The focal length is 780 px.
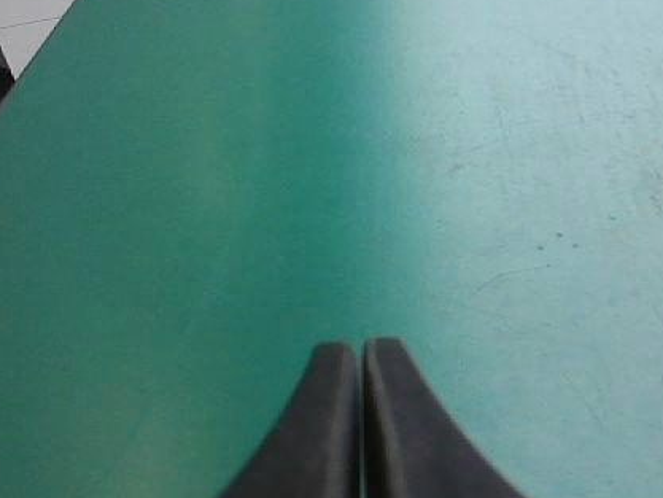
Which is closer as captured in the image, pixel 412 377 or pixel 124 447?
pixel 412 377

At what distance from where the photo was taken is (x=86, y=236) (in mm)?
415

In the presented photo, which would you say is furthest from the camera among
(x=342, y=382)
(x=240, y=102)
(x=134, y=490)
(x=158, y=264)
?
(x=240, y=102)

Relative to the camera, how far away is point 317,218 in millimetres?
399

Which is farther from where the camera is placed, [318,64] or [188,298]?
[318,64]

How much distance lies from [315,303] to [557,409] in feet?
0.37

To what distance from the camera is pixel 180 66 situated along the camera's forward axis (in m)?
0.54

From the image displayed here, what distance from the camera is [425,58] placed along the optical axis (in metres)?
0.50

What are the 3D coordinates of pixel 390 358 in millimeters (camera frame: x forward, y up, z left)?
(110, -15, -8)

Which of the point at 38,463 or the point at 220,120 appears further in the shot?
the point at 220,120

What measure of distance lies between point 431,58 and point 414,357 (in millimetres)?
244

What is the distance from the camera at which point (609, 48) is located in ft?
1.58

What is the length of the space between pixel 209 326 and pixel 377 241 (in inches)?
3.53

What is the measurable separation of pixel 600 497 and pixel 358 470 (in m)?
0.20

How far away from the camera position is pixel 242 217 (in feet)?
1.34

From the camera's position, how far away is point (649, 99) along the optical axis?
436 mm

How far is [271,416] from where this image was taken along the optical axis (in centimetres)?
31.6

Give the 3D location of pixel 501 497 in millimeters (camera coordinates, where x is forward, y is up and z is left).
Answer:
(77, -24, -16)

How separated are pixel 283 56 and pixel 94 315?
0.24 metres

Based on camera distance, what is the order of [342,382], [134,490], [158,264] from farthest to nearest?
1. [158,264]
2. [134,490]
3. [342,382]

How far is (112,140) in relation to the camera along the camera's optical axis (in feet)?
1.57

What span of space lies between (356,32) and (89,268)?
25.6 centimetres

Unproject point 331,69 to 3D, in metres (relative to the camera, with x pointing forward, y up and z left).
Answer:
(0.508, 0.118, 0.000)
